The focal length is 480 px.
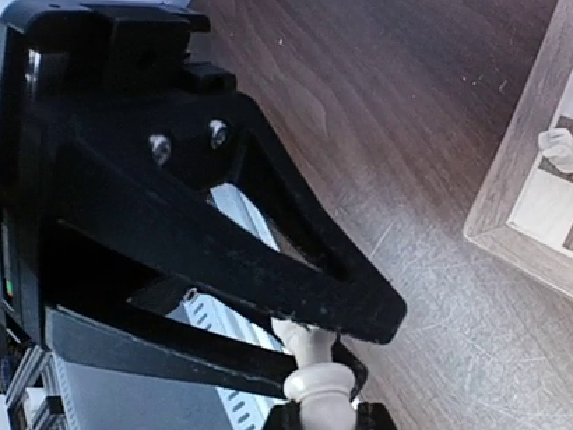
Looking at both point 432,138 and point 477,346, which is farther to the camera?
point 432,138

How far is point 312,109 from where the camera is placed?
369 mm

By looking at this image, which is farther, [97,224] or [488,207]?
[488,207]

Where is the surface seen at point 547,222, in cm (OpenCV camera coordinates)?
(12.9, 0.6, 21.1)

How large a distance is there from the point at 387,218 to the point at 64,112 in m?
0.25

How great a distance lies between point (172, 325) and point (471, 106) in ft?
0.77

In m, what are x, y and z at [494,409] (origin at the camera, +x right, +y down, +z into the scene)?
(0.115, 0.113, 0.237)

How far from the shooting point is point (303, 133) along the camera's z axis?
0.37m

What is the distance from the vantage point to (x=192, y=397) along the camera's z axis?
419 mm

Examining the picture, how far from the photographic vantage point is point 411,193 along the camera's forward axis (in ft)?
0.97

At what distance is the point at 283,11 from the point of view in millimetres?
417

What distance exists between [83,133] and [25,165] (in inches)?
0.79

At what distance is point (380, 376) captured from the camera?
29.2cm

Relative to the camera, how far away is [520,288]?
0.24 metres

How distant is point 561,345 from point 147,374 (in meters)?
0.21

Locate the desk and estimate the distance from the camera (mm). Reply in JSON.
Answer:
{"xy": [425, 52], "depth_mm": 302}

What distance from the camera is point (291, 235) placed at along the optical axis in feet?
0.38

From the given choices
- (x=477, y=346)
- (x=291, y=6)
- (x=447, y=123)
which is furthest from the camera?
(x=291, y=6)
